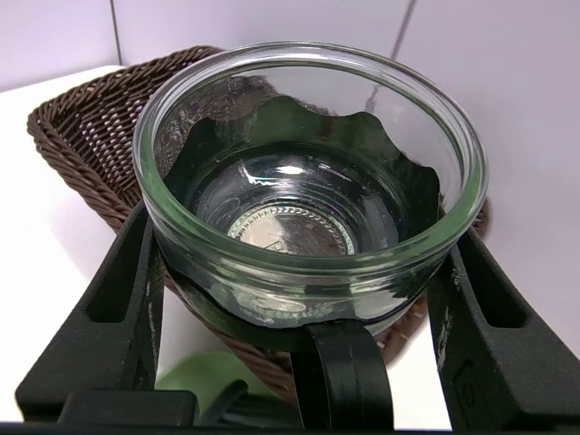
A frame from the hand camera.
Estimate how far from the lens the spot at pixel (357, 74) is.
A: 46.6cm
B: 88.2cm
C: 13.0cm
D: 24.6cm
C

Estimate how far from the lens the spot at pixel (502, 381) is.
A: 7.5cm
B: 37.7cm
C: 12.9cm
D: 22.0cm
A

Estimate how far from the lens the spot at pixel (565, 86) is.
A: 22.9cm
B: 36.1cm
A

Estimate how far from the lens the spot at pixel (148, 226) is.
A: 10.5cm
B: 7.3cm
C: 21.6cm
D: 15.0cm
A

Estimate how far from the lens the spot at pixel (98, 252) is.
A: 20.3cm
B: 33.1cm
B

